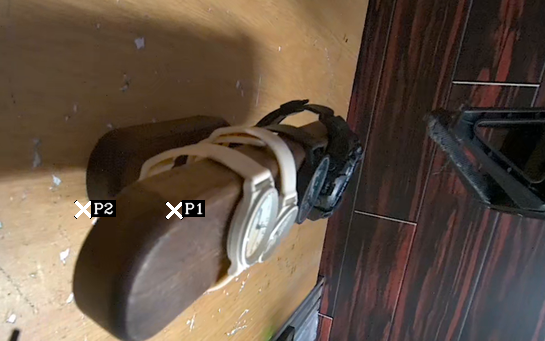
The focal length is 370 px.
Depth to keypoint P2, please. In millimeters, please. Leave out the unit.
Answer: 175
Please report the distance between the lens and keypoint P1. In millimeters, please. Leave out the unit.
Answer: 106
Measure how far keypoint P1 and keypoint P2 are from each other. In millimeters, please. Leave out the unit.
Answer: 97
